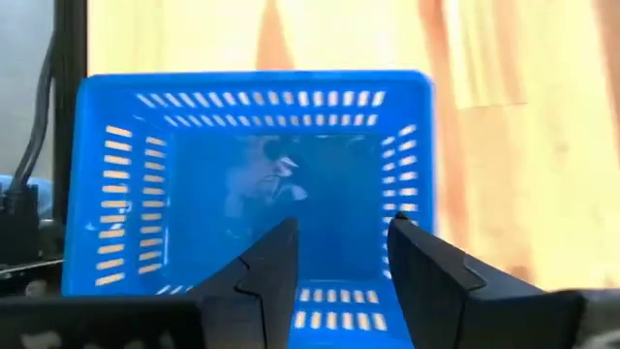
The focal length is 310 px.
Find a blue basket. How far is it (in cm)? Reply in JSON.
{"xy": [216, 153], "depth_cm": 18.8}
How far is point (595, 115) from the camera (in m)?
0.177
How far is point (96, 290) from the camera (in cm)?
14.0
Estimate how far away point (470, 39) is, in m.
0.186
